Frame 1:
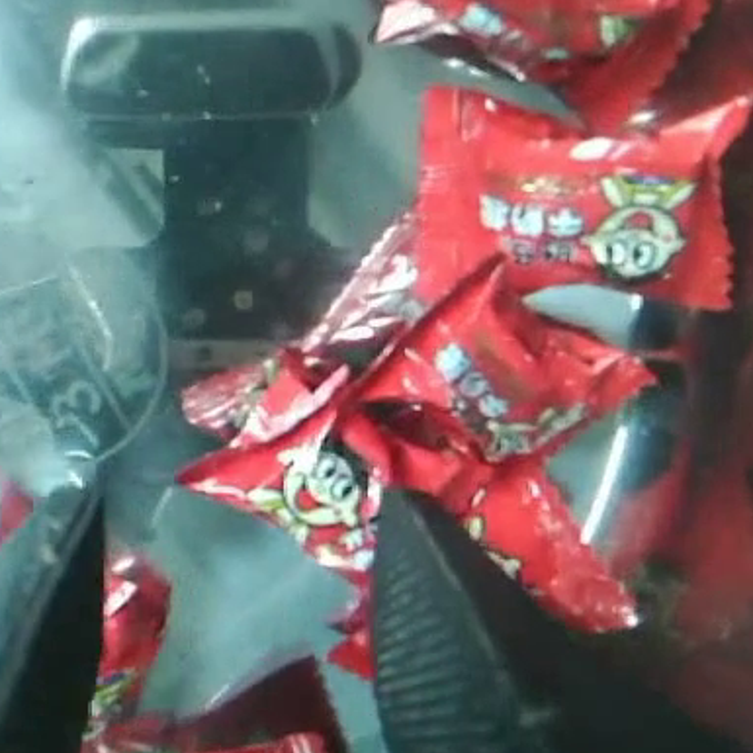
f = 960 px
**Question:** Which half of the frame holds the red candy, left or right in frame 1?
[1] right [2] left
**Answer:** [1]

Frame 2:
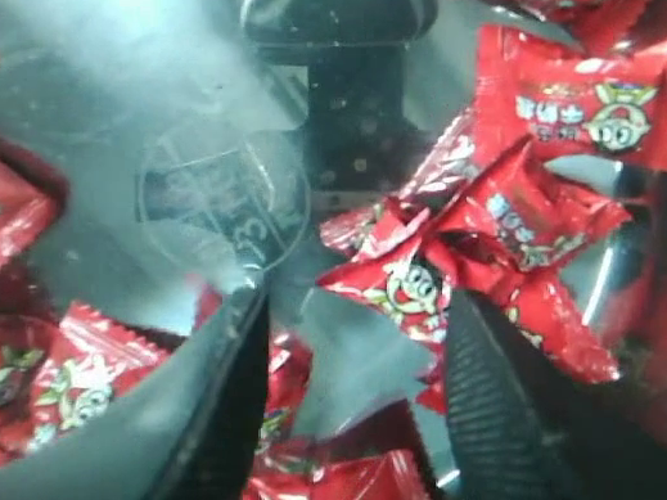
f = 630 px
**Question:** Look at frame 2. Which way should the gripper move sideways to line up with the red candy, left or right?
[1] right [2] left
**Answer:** [1]

